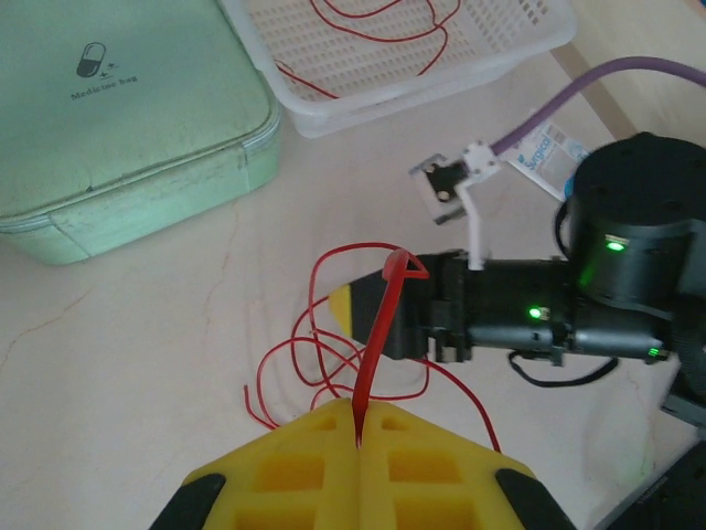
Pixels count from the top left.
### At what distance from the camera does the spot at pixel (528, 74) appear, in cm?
56.7 centimetres or so.

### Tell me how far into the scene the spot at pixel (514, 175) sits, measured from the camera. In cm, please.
Its depth is about 51.4 centimetres.

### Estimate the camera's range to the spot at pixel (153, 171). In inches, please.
Somewhere near 13.4 inches.

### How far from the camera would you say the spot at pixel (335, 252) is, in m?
I'd estimate 0.441 metres.

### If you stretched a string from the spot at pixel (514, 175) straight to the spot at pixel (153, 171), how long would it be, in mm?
Just about 391 millimetres.

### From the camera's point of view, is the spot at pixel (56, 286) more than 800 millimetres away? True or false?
False.

